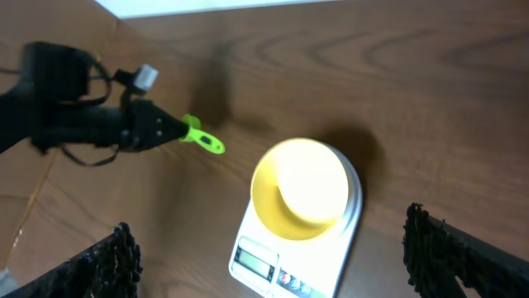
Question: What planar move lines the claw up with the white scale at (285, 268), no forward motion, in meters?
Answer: Right 0.030 m and down 0.221 m.

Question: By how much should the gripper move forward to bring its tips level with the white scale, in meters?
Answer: Approx. 0.184 m.

